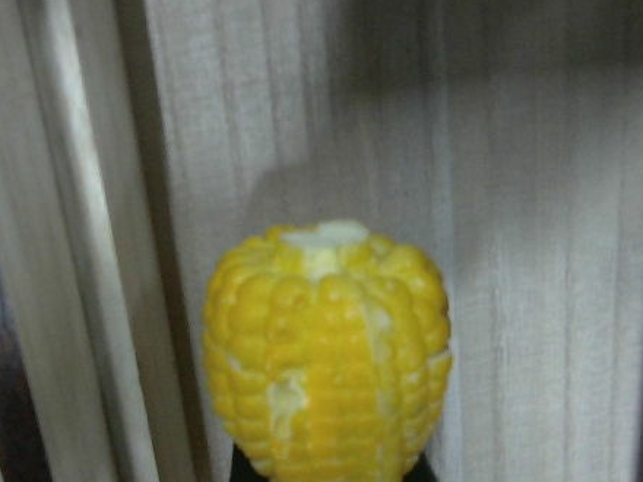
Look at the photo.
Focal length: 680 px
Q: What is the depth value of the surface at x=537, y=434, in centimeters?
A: 20.5 centimeters
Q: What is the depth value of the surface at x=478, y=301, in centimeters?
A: 19.1 centimeters
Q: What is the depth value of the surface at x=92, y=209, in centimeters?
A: 13.8 centimeters
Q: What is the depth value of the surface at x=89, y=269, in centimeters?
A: 14.0 centimeters
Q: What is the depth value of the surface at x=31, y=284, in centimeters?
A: 11.5 centimeters
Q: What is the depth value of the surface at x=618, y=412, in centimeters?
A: 20.3 centimeters
